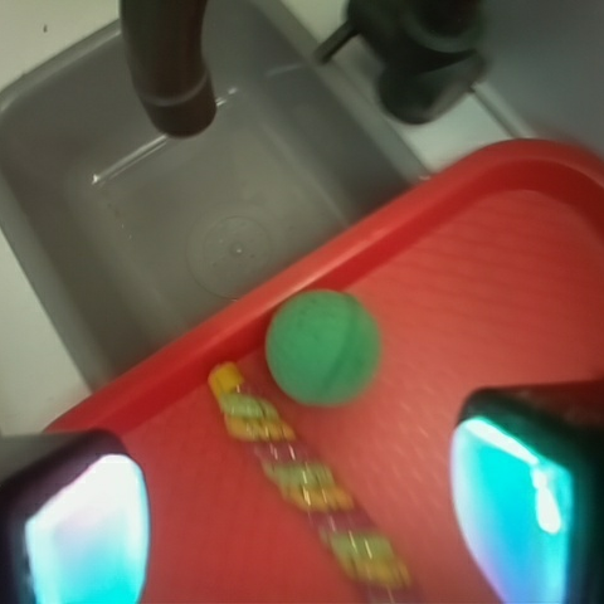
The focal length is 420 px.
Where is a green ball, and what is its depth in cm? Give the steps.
Pixel: (322, 347)
Endpoints: (323, 290), (323, 405)
Apparent size = 405 − 290 = 115 px
True size ≈ 3.9 cm
Depth = focal length × true size / apparent size = 420 × 3.9 / 115 = 14.2 cm
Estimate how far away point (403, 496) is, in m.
0.16
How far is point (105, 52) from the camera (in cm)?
20.0
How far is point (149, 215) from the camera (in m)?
0.21
